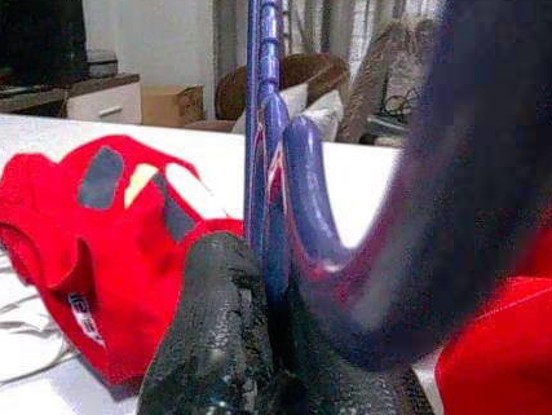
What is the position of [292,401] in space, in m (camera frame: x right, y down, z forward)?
(0.002, 0.023, 0.061)

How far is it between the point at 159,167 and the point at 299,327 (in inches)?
14.10

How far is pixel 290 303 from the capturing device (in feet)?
0.234

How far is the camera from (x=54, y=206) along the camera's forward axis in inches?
13.85

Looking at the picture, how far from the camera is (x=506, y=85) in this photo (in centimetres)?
4.0

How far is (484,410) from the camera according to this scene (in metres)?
0.198

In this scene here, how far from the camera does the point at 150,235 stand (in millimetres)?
339

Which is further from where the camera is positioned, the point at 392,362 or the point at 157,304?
the point at 157,304

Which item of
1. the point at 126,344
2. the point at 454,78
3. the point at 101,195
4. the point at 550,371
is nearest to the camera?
the point at 454,78

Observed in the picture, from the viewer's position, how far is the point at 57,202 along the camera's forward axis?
13.96 inches

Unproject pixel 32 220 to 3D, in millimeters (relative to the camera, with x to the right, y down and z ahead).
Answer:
(-164, 9, 339)

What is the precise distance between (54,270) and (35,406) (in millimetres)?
86

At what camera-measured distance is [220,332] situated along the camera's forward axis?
0.207ft

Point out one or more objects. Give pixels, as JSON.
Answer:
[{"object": "purple bar", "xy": [257, 47]}]

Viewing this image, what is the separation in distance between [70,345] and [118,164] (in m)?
0.153

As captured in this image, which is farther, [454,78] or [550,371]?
[550,371]

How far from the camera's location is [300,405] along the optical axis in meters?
0.060

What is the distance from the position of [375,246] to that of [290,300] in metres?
0.022
